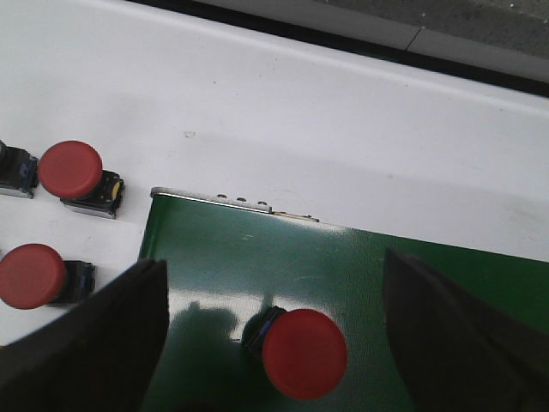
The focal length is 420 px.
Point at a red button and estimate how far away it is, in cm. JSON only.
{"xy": [303, 352], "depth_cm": 17.4}
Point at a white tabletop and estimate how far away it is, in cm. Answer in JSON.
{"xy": [301, 112], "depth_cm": 38.1}
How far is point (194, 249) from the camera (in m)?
0.27
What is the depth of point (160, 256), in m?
0.26
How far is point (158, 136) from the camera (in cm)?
35.6
